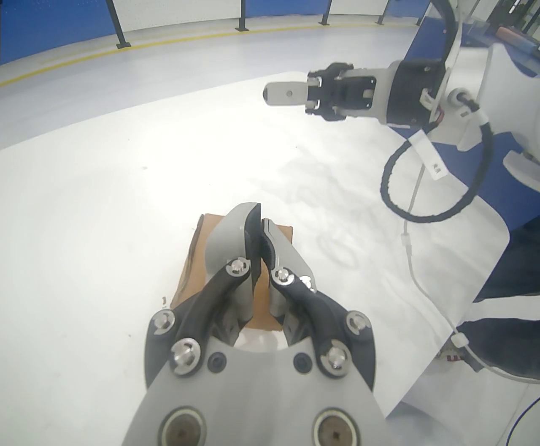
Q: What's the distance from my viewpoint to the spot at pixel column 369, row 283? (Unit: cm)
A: 24.3 cm
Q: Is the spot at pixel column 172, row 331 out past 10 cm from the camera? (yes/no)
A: no
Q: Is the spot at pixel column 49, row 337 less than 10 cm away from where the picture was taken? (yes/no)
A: no
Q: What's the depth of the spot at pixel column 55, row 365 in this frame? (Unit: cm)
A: 17.2 cm
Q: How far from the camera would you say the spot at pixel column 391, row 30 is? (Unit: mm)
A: 3200 mm
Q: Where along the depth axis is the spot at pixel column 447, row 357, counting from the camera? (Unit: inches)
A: 28.7 in
